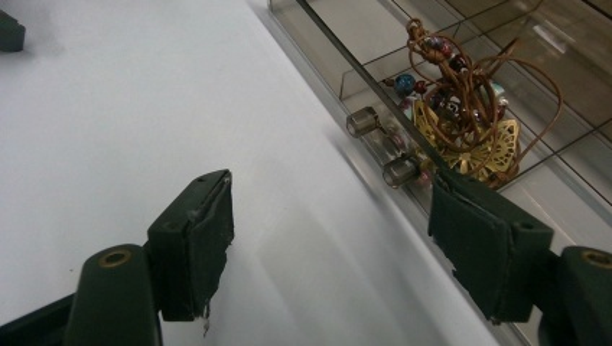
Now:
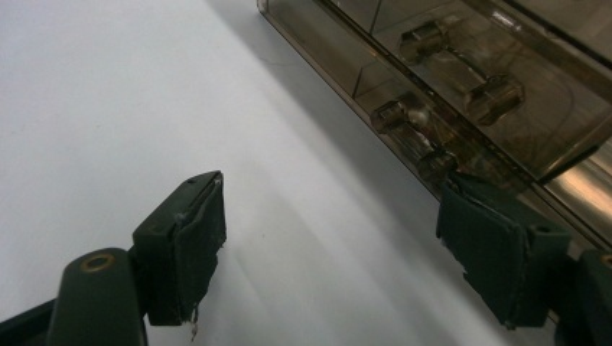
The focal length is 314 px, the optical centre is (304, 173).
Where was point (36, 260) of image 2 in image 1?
[258, 125]
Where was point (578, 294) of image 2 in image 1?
on the gripper
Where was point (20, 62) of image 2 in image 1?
out of view
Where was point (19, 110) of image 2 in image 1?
[221, 26]
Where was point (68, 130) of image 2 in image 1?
[260, 41]
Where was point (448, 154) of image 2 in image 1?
moved
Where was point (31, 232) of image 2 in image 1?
[250, 107]
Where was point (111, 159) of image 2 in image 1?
[297, 63]
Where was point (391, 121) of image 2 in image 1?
moved
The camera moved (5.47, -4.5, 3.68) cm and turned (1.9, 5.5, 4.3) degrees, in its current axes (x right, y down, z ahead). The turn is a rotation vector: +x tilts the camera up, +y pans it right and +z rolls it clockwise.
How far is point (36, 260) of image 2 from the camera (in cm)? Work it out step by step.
In image 1: (258, 125)
Lens distortion: small
Corrected for the turn = (258, 125) rotated by (-1.9, -5.5, -4.3) degrees = (224, 140)
Parallax in x = 224 - 36 = 188 px
Pixels from centre = 224 - 304 = -80 px
Depth = (focal length * move right - pixels from centre * move ahead) / parallax = (314 * 5.47 - (-80) * 3.68) / 188 = (1717.58 - (-294.4)) / 188 = 2011.98 / 188 = 10.7 cm
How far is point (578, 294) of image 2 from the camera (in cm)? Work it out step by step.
In image 1: it moves with the camera, so can't triangulate
Estimated depth ≈ 5.9 cm
